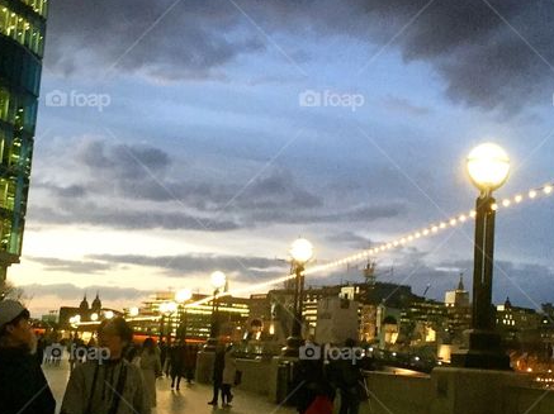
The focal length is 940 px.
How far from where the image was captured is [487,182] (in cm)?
1387

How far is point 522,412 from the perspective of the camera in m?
13.8

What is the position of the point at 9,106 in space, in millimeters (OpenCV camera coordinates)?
(-19716, -7413, 69590)

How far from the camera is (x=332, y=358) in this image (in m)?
17.5

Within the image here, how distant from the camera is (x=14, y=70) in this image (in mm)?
69740

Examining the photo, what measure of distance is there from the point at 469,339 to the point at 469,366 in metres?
0.43

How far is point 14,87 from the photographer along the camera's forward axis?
6978 centimetres

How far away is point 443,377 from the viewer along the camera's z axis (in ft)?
47.4

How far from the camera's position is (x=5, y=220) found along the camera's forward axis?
229 feet

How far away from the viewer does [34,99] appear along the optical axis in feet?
239

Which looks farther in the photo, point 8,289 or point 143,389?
point 8,289

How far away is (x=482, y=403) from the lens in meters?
14.3

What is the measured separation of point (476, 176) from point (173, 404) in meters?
13.2

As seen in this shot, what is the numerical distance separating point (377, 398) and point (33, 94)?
5713cm

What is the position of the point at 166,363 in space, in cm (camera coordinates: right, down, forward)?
(-573, 819, 4938)

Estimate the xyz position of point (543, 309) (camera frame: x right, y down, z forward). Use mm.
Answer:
(13749, 5293, 48094)

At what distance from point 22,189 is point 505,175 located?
208ft

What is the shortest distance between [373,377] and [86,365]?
15572mm

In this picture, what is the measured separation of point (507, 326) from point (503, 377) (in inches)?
1874
